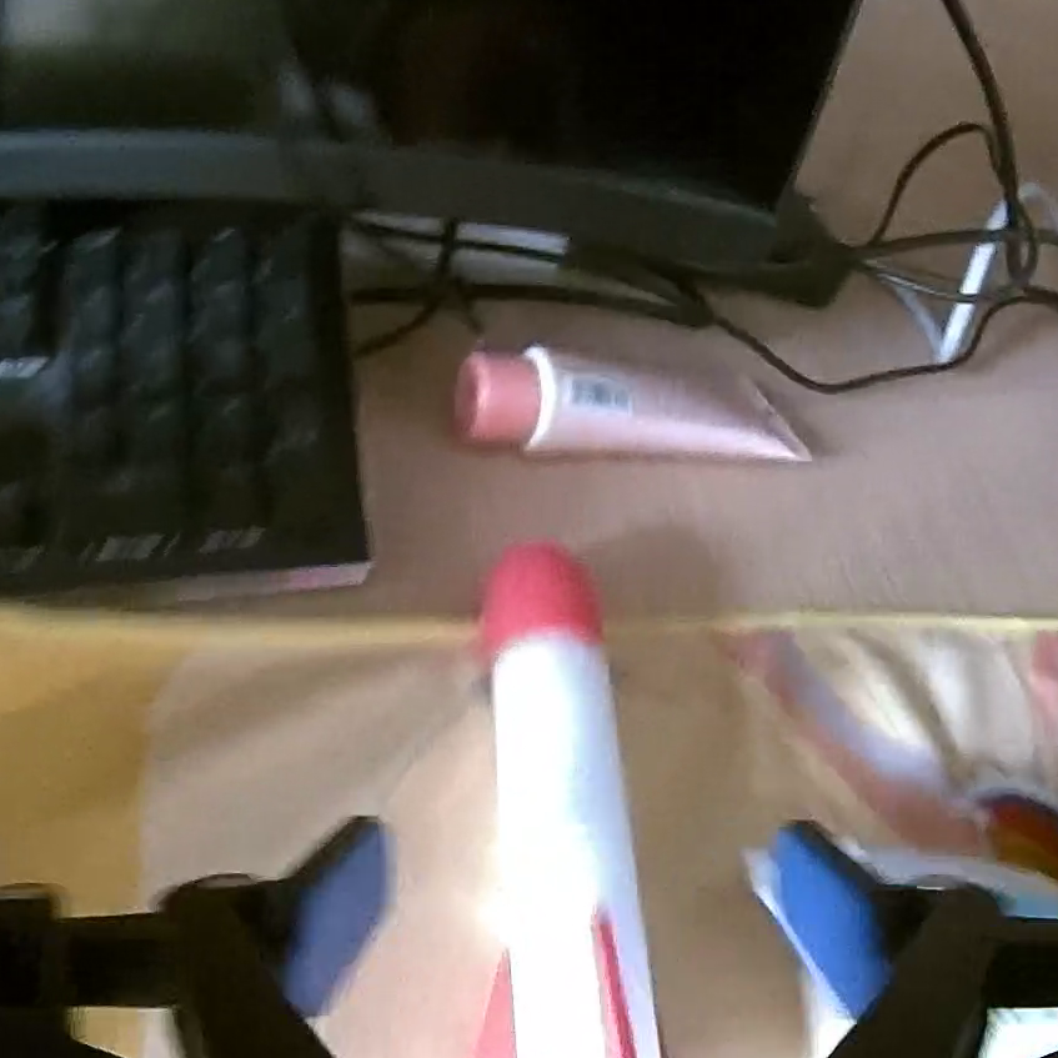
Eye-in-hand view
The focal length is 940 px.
To bring the pink tube located at (616, 405) to the yellow printed cloth located at (54, 761), should the robot move it toward the left or the right side of the image?
left
If the pink tube located at (616, 405) is your reference, is the yellow printed cloth located at (54, 761) up or down in this image?
down
The pink tube located at (616, 405) is where the yellow printed cloth located at (54, 761) needs to go. Does it have to move closer to the camera or farther from the camera?
farther
Estimate the width of the pink tube located at (616, 405): is it above 0.07 m? True or false?
false
